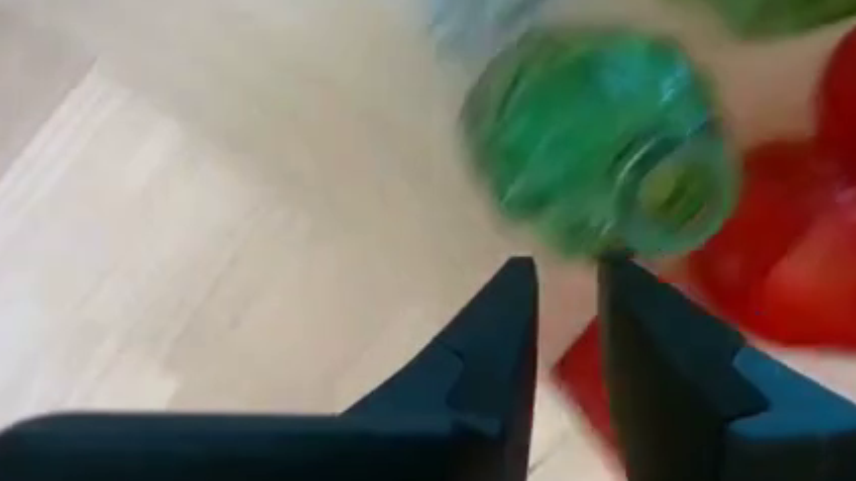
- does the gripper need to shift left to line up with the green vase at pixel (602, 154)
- no
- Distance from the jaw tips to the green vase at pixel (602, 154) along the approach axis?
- 42 mm
